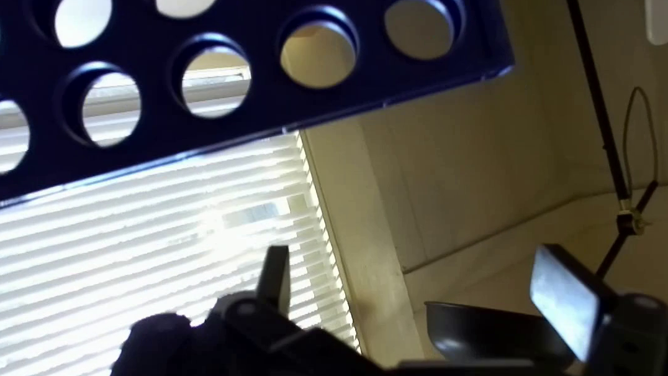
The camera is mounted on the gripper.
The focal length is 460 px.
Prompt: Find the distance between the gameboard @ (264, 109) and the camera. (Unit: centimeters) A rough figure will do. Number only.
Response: 15

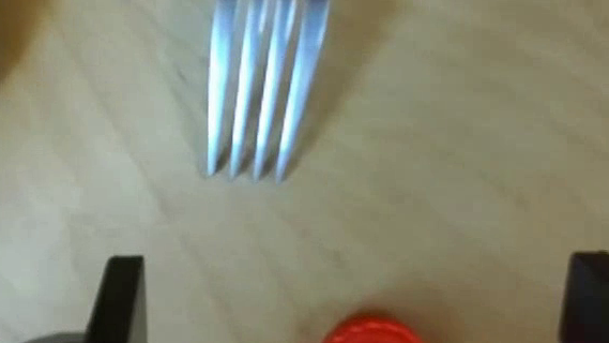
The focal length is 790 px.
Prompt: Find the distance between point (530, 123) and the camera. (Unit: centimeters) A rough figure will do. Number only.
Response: 22

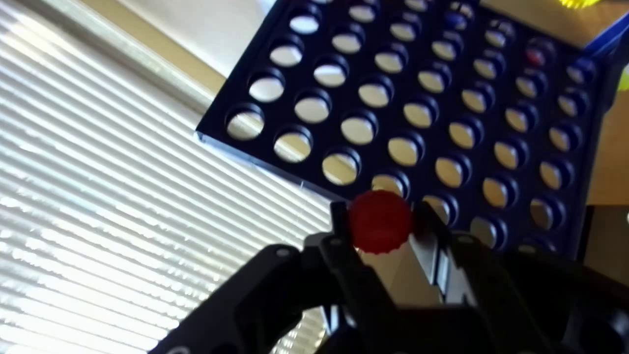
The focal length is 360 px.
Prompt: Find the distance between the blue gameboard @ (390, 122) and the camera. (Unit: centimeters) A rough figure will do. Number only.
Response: 24

